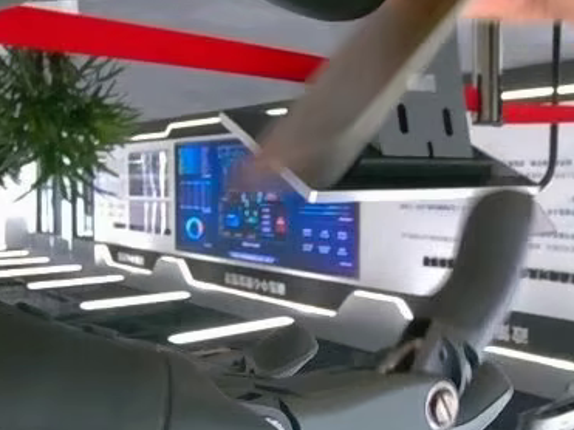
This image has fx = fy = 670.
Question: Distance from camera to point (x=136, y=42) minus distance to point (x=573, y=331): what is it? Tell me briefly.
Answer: Roughly -383.7cm.

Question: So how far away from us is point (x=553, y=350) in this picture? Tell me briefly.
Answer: Somewhere near 486.2cm.

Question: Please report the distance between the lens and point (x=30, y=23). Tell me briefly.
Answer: 83.1cm.

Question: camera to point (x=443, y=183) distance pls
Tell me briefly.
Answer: Estimated at 103.9cm.

